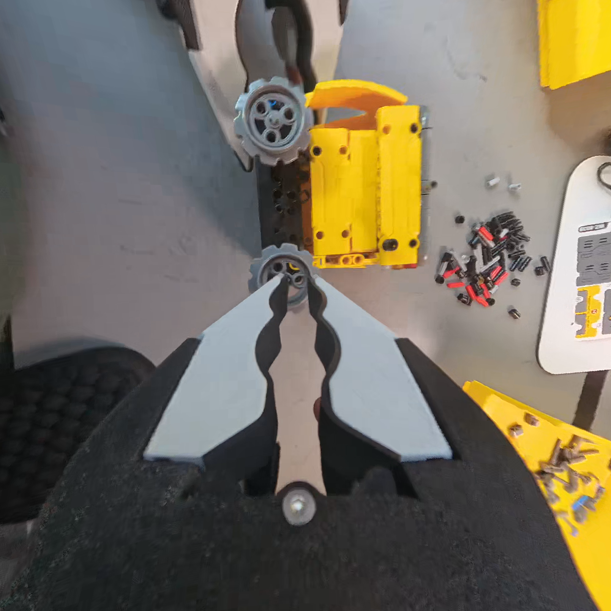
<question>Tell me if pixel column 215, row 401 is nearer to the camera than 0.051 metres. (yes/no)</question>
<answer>No</answer>
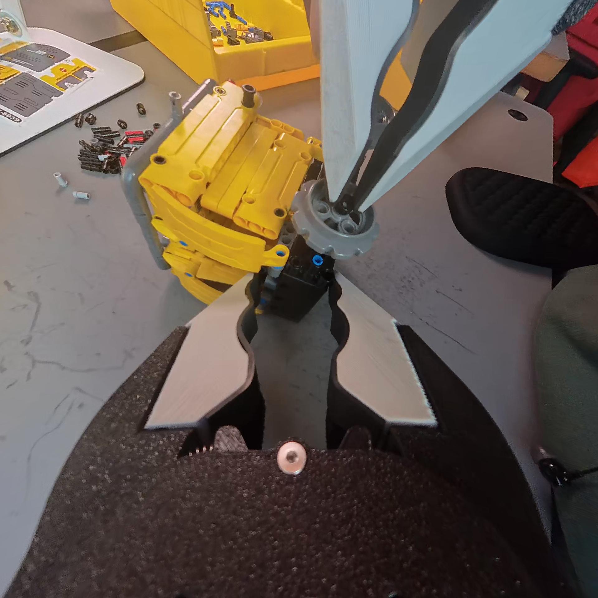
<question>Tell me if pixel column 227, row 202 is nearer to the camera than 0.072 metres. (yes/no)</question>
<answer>No</answer>
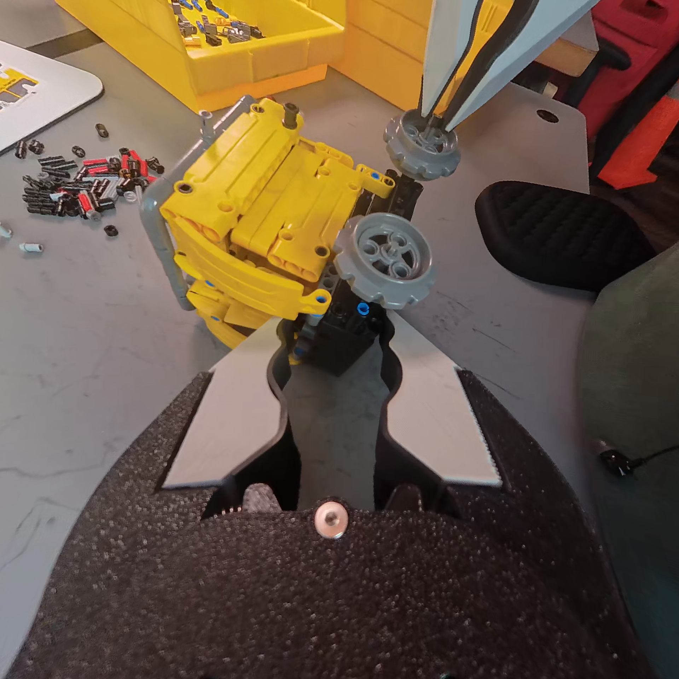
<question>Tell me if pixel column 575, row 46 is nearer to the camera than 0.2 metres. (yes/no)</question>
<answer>No</answer>
